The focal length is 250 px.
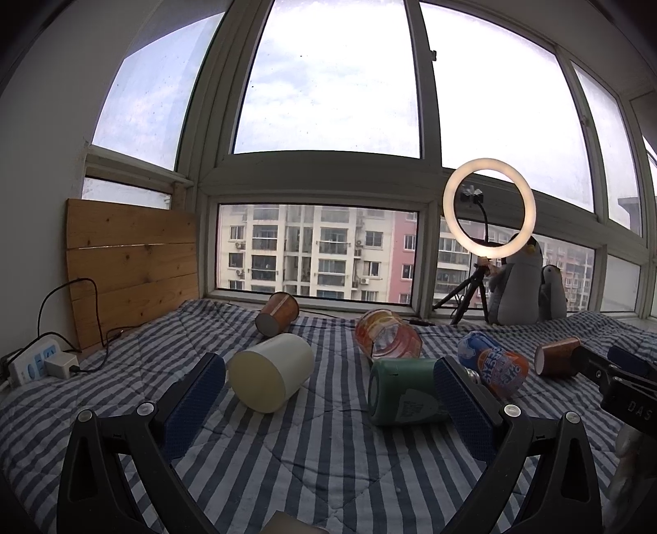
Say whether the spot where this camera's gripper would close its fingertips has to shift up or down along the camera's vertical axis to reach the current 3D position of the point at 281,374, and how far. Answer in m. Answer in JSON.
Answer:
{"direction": "down", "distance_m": 0.060}

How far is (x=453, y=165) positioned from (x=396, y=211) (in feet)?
0.804

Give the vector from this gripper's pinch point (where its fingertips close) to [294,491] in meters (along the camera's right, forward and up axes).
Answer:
(-0.026, 0.013, -0.128)

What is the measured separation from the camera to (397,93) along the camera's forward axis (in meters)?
0.623

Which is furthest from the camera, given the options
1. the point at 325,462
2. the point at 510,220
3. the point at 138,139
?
the point at 510,220

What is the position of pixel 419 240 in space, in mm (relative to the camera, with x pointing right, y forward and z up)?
(266, 698, 116)

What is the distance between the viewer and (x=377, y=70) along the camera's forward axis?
0.613 meters

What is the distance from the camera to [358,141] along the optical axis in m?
0.667

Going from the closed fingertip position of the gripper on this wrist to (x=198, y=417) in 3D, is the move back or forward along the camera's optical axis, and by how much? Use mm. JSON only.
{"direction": "back", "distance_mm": 56}

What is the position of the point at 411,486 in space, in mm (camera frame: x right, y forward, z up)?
(67, 146, -168)

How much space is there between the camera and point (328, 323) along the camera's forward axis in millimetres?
565

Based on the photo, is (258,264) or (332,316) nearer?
(332,316)

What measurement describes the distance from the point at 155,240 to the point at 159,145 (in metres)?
0.313

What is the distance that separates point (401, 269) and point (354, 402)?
1.749 ft

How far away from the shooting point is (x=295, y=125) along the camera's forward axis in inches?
26.73

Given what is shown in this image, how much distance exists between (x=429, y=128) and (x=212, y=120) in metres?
0.703

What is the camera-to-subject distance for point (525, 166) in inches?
24.50

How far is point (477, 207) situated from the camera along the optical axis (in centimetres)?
58.3

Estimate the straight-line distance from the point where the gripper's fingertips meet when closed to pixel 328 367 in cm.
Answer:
26.0

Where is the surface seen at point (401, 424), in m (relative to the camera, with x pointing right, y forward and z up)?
(0.075, 0.224, -0.150)

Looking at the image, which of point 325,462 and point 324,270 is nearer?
point 325,462

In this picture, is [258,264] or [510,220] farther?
[258,264]

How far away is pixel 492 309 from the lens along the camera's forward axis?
0.639 m

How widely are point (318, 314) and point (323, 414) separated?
1.399 feet

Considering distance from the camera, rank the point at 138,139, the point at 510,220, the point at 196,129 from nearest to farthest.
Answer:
the point at 138,139 < the point at 510,220 < the point at 196,129

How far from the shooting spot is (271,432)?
21.3 cm

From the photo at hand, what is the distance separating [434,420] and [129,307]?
0.597m
